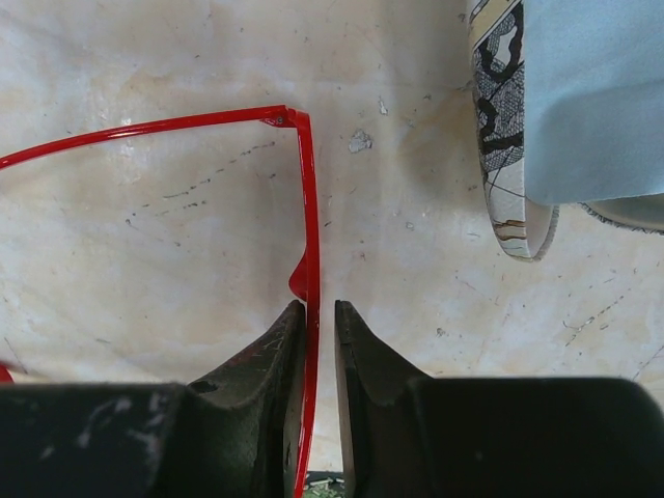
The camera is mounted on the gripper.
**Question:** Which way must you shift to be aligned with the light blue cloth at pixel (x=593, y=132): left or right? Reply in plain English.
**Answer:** To center on the light blue cloth at pixel (x=593, y=132), the arm must translate right.

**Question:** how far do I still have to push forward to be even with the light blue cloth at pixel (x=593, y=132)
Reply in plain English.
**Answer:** Projected onto the approach axis, the distance from the fingertips to the light blue cloth at pixel (x=593, y=132) comes to 1.3 inches.

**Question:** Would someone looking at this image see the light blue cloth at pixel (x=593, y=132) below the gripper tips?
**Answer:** No.

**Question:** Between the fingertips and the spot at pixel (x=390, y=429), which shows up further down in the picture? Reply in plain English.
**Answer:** In the picture, the spot at pixel (x=390, y=429) appears further down.

